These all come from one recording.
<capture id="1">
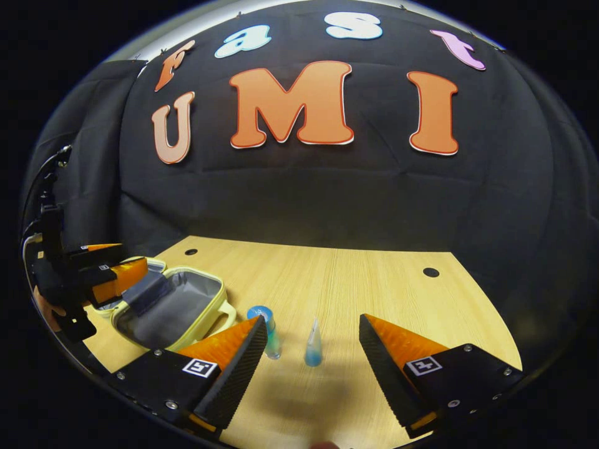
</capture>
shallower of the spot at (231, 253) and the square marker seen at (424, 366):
The square marker seen at (424, 366).
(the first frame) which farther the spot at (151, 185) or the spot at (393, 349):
The spot at (151, 185).
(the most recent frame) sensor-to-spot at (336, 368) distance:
26 centimeters.
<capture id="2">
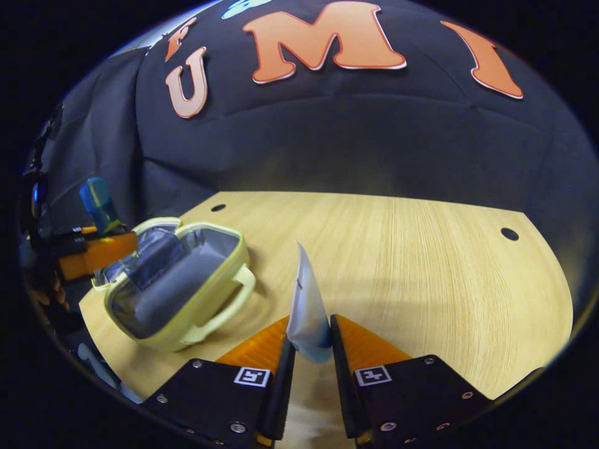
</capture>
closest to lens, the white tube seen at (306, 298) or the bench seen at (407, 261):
The white tube.
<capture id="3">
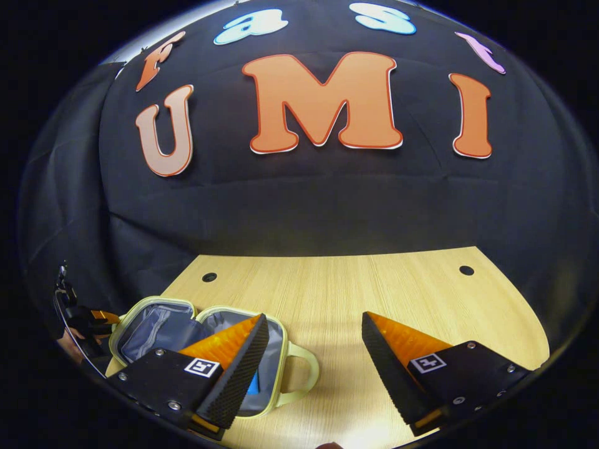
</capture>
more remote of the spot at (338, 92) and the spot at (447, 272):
The spot at (447, 272).
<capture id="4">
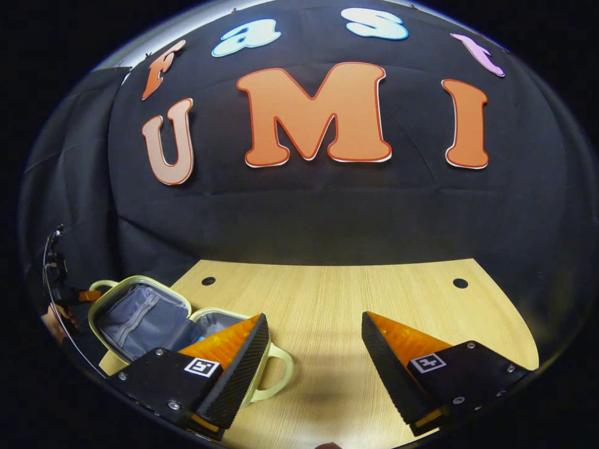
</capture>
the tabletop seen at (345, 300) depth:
50 centimeters.
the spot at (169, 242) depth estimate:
67 centimeters.
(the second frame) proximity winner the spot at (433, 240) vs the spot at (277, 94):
The spot at (433, 240).
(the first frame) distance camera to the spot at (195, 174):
63 centimeters.
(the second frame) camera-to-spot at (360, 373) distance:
6 centimeters.
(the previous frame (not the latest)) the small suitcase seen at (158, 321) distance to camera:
33 centimeters.
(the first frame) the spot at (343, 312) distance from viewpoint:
40 centimeters.
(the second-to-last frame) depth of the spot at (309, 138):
43 centimeters.
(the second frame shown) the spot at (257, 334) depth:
11 centimeters.
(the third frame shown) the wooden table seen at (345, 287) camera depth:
51 centimeters.
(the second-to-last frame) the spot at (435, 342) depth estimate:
8 centimeters.
